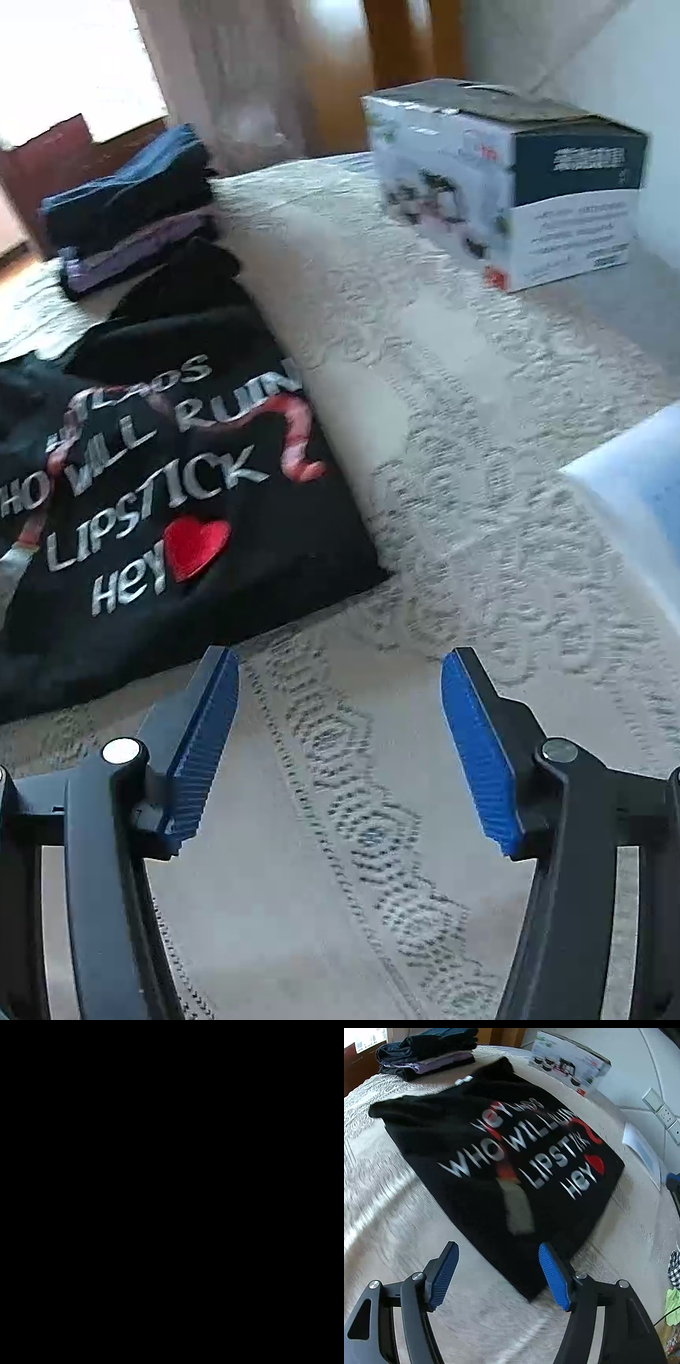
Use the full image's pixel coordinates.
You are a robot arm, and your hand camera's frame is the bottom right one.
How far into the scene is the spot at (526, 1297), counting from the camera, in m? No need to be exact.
approximately 0.13 meters
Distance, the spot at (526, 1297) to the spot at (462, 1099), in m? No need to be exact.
approximately 0.27 meters
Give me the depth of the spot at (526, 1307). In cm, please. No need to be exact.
approximately 12 centimeters
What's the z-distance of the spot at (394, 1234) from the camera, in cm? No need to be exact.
approximately 12 centimeters
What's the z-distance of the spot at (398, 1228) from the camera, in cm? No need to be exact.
approximately 12 centimeters
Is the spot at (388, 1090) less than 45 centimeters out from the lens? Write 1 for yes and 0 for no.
1
